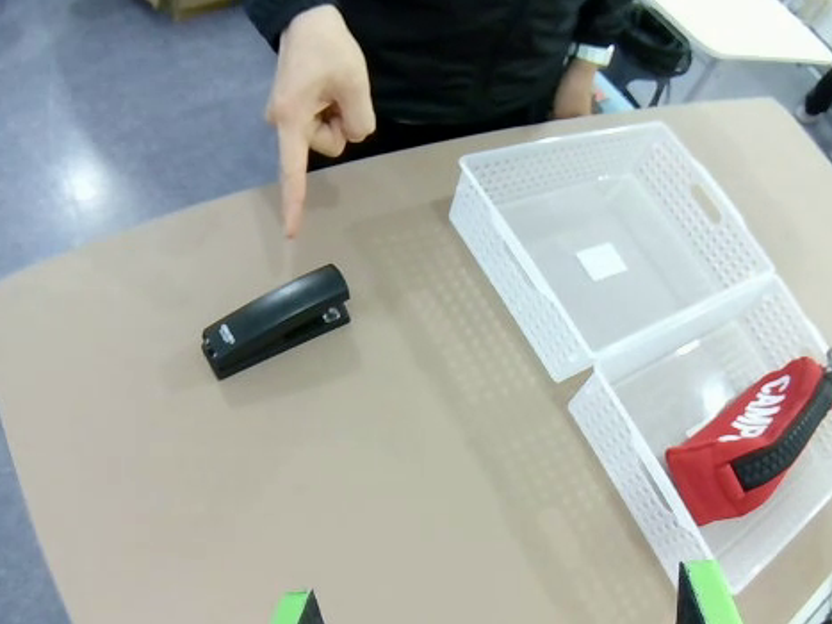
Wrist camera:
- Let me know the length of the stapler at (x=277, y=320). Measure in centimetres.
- ~11.8 cm
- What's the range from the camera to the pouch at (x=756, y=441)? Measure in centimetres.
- ~48.6 cm
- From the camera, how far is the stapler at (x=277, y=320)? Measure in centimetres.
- ~46.0 cm
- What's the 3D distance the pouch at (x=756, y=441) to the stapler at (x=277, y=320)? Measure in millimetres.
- ~390 mm
